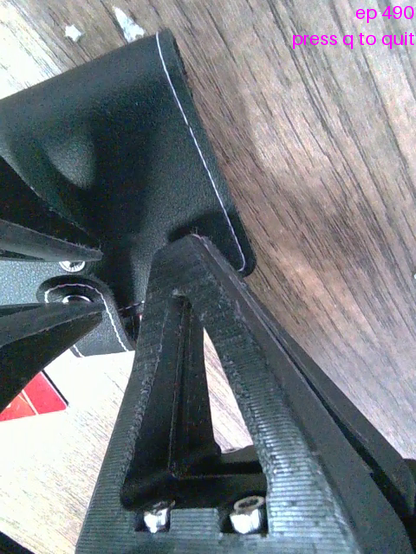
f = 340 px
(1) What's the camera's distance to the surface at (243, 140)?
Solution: Around 10.1 centimeters
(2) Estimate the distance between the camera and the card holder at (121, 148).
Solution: Around 8.7 centimeters
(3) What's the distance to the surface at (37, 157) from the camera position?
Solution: Around 8.9 centimeters
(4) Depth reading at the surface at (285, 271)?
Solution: Around 11.9 centimeters
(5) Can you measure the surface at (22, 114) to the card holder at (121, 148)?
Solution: Around 2.7 centimeters
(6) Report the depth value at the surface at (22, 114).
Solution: Around 8.6 centimeters
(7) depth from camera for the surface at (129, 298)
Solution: Around 11.0 centimeters
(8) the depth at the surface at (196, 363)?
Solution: Around 9.9 centimeters
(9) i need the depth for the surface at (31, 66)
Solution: Around 9.8 centimeters
